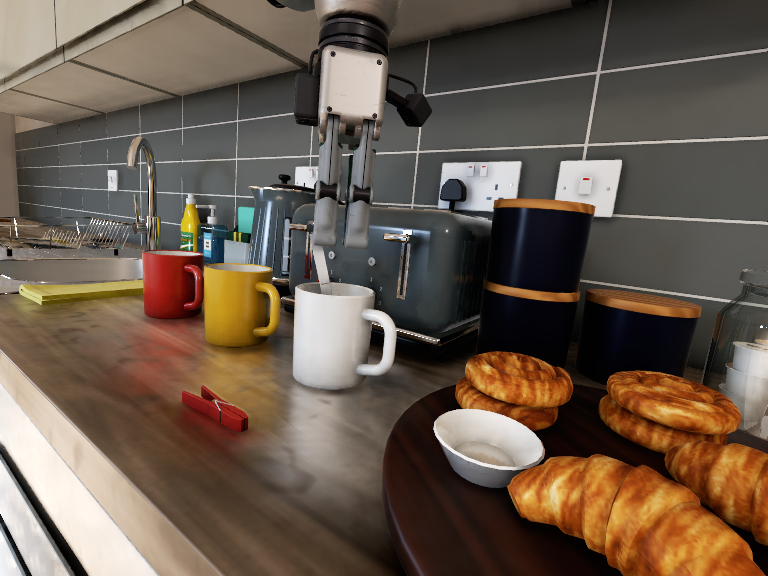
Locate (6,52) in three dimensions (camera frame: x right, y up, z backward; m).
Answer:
(-1.256, 0.783, -1.247)

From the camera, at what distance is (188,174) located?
125.2 cm

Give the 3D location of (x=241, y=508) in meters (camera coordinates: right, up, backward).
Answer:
(-0.078, -0.121, -0.205)

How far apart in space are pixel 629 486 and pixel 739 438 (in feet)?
0.784

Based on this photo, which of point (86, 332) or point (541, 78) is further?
point (541, 78)

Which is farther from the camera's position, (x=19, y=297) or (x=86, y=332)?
(x=19, y=297)

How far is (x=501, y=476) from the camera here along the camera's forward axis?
209 mm

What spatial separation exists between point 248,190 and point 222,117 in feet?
0.823

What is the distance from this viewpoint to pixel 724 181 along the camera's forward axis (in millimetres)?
503

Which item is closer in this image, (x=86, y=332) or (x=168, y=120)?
(x=86, y=332)

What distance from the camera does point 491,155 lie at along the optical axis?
67.6 cm

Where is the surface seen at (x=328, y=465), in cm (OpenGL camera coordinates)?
(-3.7, -11.8, -24.8)

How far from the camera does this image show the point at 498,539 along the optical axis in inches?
7.14

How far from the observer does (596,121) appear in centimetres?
58.1

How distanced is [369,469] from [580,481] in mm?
128

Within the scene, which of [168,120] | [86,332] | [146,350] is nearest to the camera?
[146,350]

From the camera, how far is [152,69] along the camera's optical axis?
3.366ft

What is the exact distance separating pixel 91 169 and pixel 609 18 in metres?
2.033

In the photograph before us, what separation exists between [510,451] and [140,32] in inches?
41.85

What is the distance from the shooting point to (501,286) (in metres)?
0.452

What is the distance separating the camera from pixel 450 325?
1.579ft

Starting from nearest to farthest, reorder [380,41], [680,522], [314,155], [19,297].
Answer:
1. [680,522]
2. [380,41]
3. [19,297]
4. [314,155]
